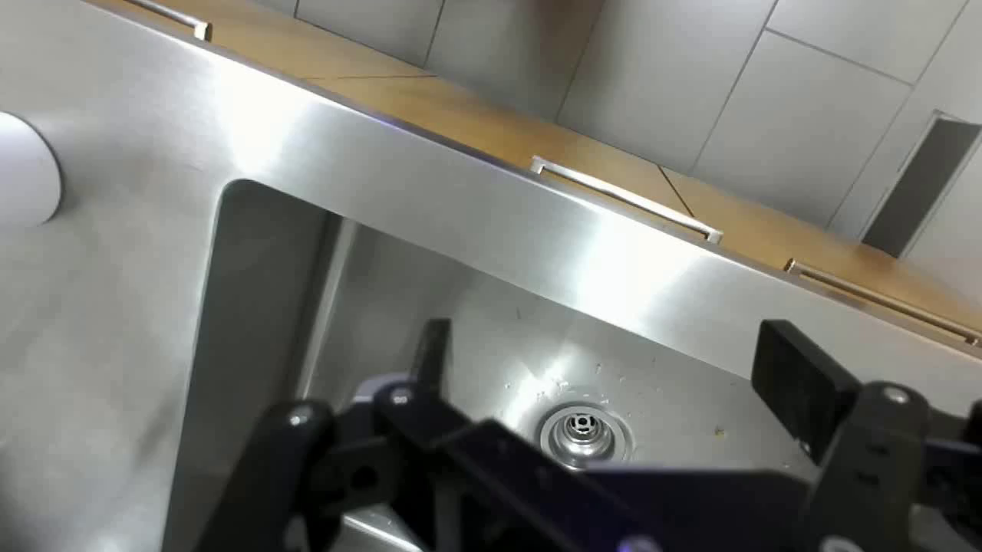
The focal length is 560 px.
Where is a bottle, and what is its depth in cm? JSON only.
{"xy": [23, 172], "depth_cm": 41.8}
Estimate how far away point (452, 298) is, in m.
0.680
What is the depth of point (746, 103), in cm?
85.7
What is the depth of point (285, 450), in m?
0.097
